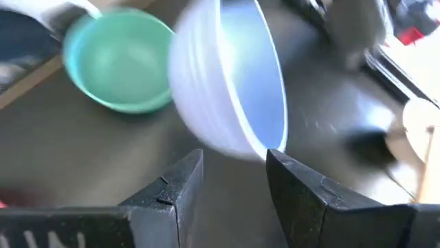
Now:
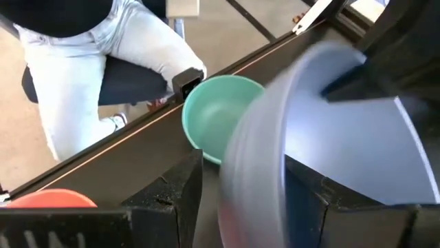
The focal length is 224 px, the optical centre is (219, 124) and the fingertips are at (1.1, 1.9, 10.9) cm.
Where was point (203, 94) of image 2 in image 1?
[93, 39]
